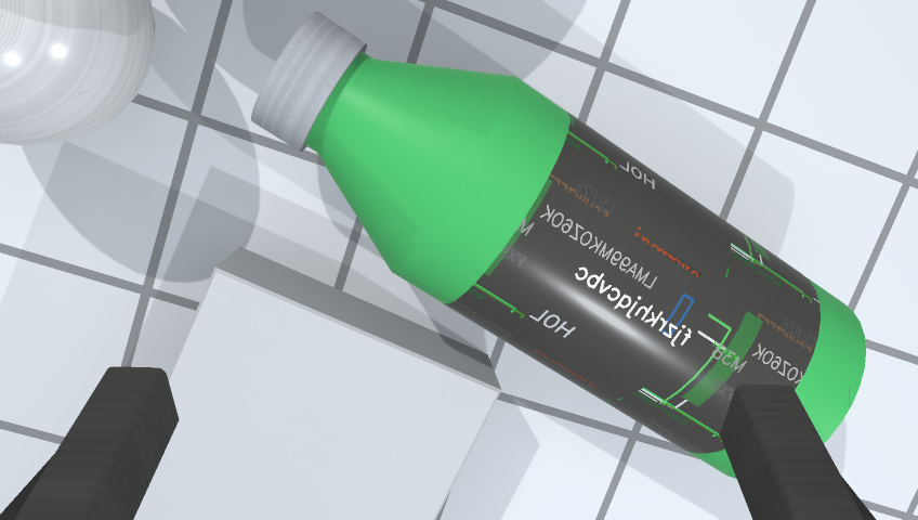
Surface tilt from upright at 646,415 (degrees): 33°
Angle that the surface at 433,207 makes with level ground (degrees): 30°
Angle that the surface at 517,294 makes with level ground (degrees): 30°
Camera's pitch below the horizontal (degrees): 78°
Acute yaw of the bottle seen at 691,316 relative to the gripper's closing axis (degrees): 31°
